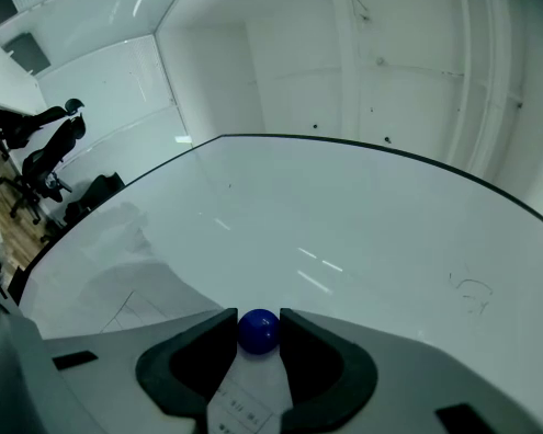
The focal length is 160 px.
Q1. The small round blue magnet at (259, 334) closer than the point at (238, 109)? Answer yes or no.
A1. yes

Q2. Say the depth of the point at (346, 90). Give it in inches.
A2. 67.8 in

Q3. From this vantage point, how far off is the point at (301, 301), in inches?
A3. 4.3 in

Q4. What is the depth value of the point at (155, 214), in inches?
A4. 9.5 in

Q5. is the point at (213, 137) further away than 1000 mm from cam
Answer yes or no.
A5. yes

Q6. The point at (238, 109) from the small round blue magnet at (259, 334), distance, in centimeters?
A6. 333.6 cm

